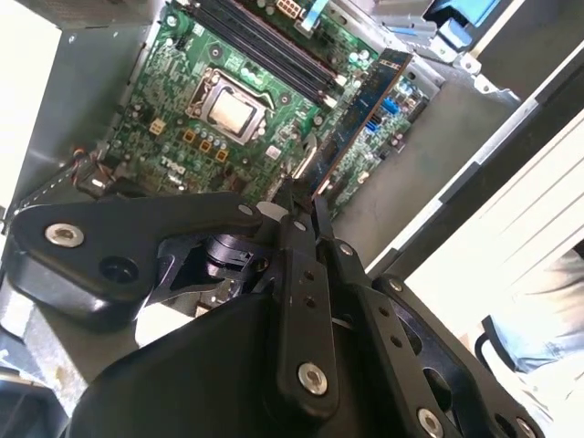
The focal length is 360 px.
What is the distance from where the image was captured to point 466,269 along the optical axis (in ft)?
1.55

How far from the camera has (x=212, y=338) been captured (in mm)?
70

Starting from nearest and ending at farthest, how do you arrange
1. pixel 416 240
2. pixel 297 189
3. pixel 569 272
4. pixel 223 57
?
pixel 297 189 → pixel 416 240 → pixel 223 57 → pixel 569 272

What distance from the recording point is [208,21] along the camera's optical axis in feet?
1.01

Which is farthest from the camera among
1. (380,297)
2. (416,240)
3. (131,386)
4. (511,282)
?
(511,282)

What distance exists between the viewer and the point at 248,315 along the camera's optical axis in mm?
80

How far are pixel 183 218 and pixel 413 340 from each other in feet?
0.24

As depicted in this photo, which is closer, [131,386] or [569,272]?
[131,386]

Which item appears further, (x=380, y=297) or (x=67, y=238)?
(x=380, y=297)

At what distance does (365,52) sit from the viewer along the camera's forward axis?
32.9 cm

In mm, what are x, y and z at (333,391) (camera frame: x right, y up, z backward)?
(7, -30, -63)

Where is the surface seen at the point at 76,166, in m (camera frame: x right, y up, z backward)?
(-0.188, 0.045, -0.313)

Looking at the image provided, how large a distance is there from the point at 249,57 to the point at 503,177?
231mm

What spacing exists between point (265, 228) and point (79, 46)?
192 millimetres

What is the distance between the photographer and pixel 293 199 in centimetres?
14.3

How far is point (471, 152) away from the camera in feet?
0.85

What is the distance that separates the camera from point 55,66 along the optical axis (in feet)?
0.66

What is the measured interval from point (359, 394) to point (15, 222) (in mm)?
73

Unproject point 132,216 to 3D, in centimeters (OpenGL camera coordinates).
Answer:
(-3.6, 0.0, -8.2)

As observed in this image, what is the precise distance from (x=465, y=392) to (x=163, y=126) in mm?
348

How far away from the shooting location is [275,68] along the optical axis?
0.33 meters

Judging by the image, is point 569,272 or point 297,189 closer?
point 297,189

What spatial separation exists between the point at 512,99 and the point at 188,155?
0.29 m
